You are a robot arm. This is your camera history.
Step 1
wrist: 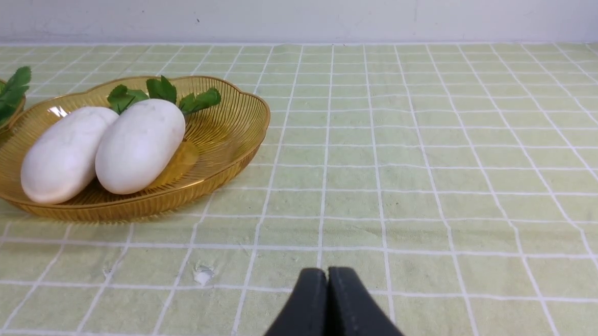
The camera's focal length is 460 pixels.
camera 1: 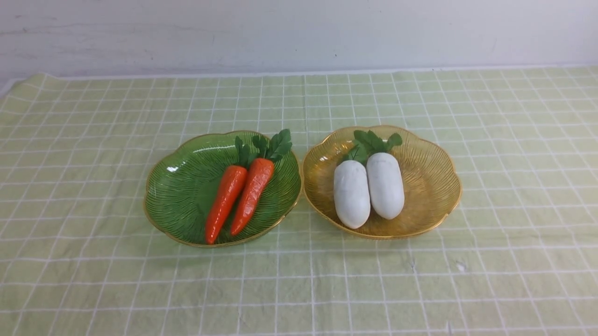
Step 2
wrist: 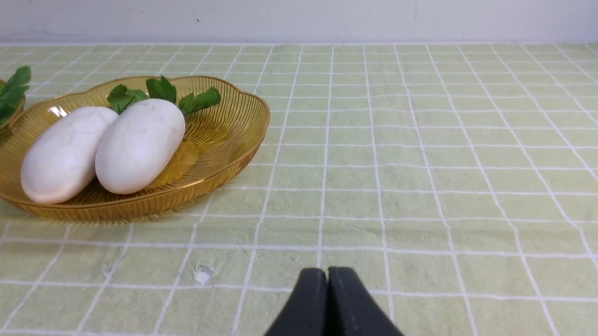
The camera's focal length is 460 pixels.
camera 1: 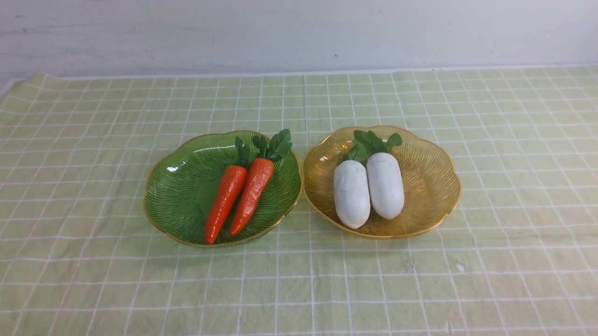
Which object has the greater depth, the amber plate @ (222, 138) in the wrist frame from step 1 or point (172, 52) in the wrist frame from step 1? Point (172, 52) in the wrist frame from step 1
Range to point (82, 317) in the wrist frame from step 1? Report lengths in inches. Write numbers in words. Twelve inches
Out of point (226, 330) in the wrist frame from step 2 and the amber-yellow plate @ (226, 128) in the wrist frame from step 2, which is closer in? Point (226, 330) in the wrist frame from step 2
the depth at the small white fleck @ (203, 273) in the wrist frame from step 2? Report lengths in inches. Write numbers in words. Thirteen inches
